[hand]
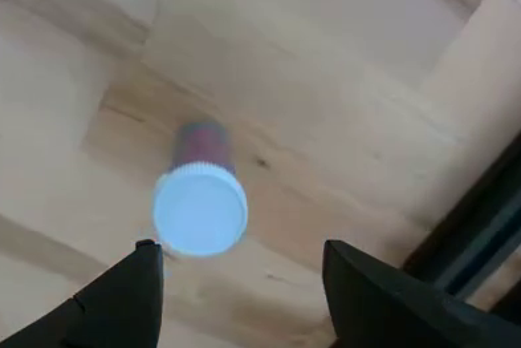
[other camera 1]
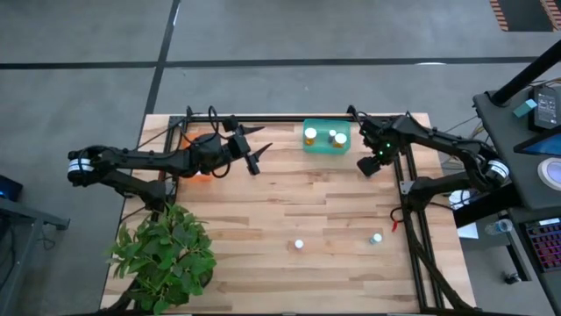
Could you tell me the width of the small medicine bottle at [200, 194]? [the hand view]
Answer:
2.5 centimeters
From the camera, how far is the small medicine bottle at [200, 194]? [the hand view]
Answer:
12.2 centimeters
